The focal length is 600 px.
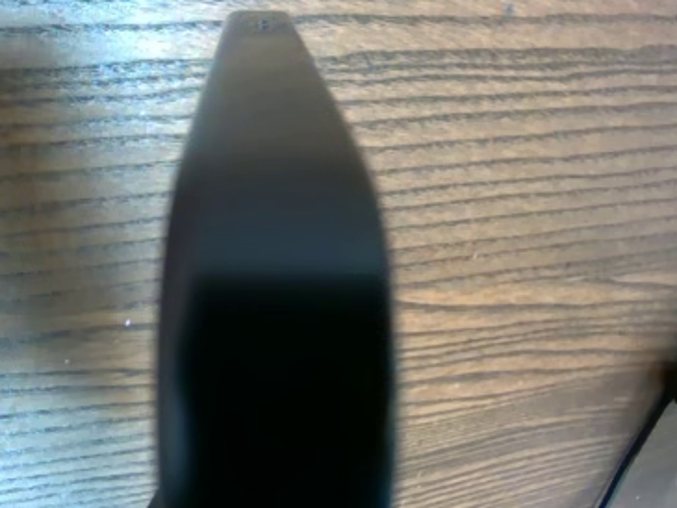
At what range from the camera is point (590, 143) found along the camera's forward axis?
0.260 meters

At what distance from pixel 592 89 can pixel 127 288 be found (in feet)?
0.640

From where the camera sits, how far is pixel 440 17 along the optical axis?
0.648 ft

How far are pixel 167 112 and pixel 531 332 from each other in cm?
18.9

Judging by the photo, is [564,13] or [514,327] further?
[514,327]

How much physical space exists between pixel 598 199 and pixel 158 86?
0.199 meters

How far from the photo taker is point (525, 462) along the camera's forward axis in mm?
303

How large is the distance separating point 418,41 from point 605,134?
0.109 meters

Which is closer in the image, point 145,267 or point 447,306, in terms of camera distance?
point 145,267

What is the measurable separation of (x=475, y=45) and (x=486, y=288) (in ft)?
0.307

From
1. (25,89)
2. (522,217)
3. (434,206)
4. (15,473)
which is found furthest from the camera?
(522,217)

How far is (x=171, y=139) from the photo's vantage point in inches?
6.21

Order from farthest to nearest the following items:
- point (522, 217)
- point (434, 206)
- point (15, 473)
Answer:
1. point (522, 217)
2. point (434, 206)
3. point (15, 473)

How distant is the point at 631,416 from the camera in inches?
13.72

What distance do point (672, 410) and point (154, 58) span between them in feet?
1.163

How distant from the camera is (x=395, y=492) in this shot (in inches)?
10.04

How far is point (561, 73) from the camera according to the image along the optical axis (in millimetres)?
237

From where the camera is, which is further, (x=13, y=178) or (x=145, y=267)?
(x=145, y=267)

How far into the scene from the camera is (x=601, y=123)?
259 millimetres

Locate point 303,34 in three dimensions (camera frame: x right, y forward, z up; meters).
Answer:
(-0.010, 0.171, 0.063)

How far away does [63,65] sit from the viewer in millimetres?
137

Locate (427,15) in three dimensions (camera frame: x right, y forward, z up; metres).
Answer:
(0.027, 0.194, 0.075)

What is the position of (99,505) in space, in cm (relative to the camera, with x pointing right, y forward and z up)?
(-7.3, 17.7, -7.7)
